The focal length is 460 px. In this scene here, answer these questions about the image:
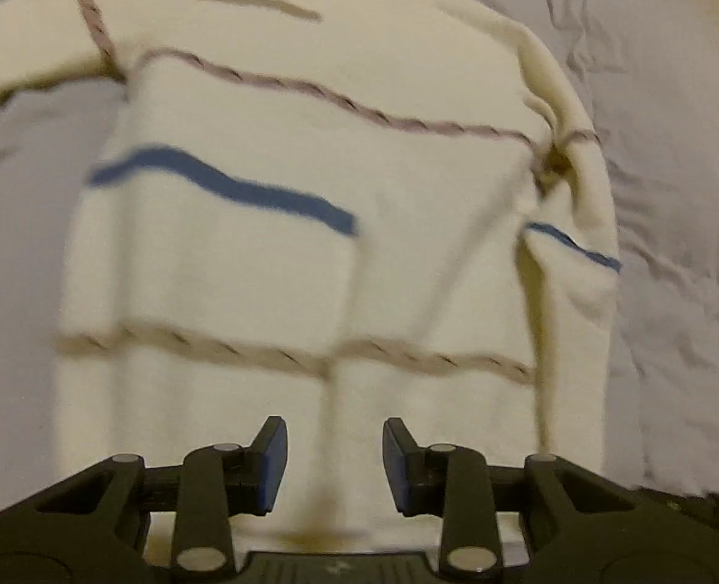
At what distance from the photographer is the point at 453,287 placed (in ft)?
1.031

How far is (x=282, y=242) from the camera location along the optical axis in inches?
11.00

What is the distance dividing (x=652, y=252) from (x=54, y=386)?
559mm

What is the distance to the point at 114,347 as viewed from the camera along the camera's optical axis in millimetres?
222

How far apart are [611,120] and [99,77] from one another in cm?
52.7

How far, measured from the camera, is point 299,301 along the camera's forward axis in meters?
0.269

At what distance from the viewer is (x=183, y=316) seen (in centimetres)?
24.0

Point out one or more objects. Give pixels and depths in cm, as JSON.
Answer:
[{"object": "cream knit sweater", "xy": [284, 268], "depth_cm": 27.4}]

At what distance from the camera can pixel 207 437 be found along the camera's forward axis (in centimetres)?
22.4

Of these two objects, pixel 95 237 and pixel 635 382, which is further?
pixel 635 382

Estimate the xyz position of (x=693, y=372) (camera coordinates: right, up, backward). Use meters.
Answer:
(0.375, -0.081, -0.408)

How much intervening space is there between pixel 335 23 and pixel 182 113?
17.0 cm

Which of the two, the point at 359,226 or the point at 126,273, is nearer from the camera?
the point at 126,273

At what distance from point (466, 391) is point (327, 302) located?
10.6 cm

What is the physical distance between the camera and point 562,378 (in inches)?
12.57

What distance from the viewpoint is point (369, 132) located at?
0.339 meters

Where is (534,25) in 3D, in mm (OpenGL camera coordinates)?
(223, 339, -480)

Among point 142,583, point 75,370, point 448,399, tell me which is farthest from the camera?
point 448,399
